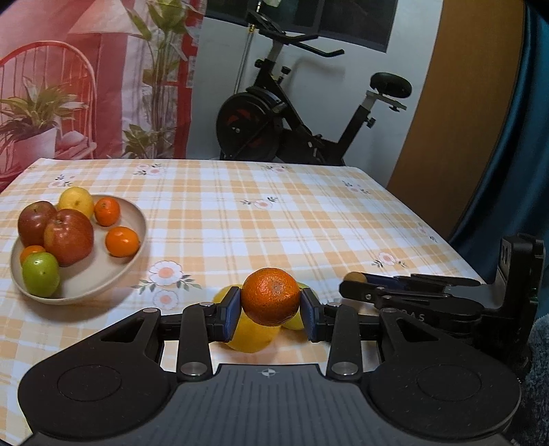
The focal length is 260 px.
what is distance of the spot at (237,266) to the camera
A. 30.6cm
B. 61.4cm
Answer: A.
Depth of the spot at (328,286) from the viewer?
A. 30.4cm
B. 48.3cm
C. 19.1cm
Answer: A.
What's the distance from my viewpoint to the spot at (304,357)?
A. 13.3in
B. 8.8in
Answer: B.
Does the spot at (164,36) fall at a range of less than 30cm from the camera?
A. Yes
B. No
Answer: B.
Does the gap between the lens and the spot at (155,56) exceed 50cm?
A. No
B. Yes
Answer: B.
